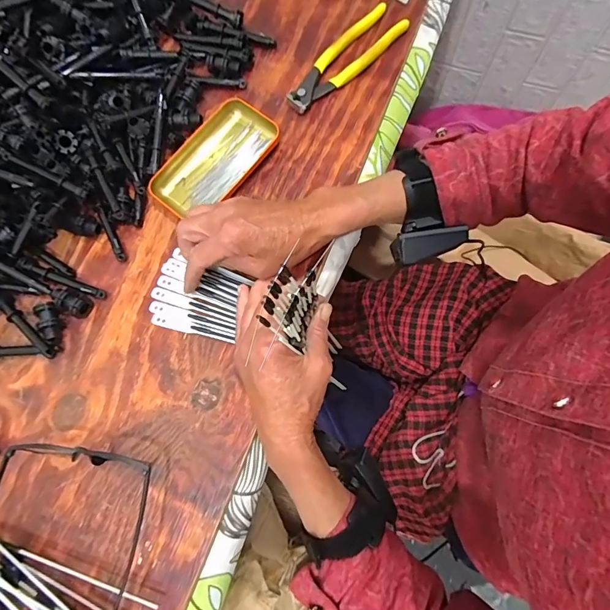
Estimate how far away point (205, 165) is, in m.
0.41
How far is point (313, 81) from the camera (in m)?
0.43
